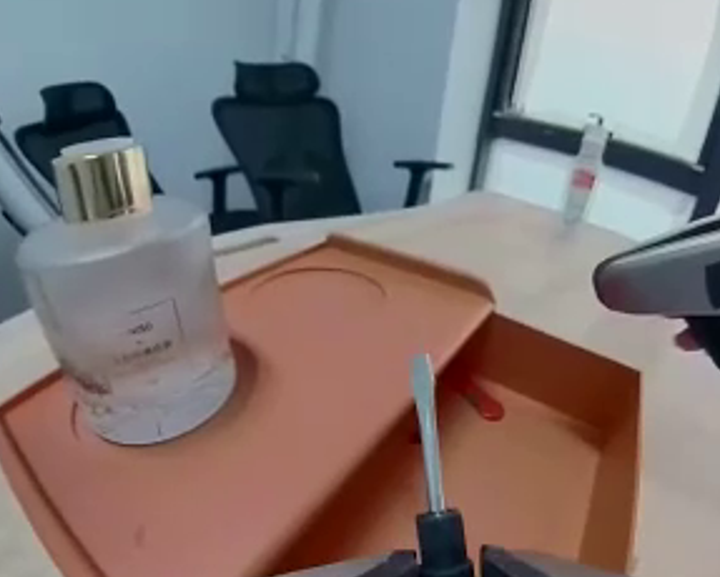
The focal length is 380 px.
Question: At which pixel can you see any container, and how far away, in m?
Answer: column 349, row 447, 0.130 meters

